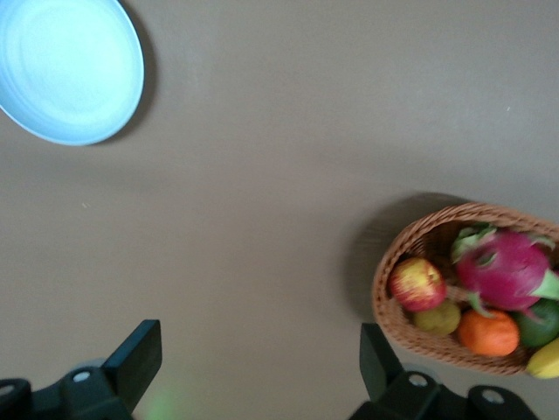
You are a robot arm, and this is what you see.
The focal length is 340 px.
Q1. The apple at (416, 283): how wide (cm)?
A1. About 7.3 cm.

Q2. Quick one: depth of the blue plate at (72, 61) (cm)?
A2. About 41.5 cm.

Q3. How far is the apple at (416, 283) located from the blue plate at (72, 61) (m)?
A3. About 0.517 m.

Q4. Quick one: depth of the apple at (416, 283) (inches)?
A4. About 17.3 in.

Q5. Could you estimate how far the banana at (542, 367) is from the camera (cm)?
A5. About 47.0 cm.

